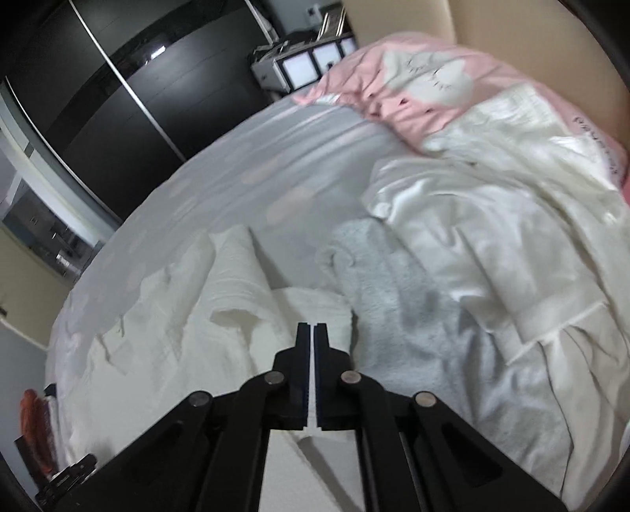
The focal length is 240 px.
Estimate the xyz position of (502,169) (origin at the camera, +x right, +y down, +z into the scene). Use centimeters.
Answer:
(18.2, -9.3, 16.5)

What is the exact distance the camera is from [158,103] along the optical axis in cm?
103.4

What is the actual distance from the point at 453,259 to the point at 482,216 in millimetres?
39

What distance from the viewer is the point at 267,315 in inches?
7.11

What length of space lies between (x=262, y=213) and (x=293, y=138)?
209mm

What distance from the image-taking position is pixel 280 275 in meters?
0.27

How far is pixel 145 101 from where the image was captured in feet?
3.20

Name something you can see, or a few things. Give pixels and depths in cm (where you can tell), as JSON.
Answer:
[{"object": "pink pillow", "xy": [425, 87], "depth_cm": 29.5}, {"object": "grey towel-like garment", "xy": [414, 327], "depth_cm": 17.1}, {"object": "black wardrobe", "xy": [118, 79]}]

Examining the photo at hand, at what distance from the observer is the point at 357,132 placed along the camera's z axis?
36.7 cm

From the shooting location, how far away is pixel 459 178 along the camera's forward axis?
162mm

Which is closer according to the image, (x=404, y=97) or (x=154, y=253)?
(x=404, y=97)

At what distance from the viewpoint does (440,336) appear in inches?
6.06

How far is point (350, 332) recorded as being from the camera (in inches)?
7.55

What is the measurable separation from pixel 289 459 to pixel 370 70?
0.63 m

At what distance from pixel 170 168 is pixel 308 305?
1.68 m

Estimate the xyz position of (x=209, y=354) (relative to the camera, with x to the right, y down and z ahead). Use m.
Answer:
(-0.113, 0.097, 0.237)

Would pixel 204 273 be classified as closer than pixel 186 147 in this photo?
Yes

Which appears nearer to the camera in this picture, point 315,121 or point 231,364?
point 231,364
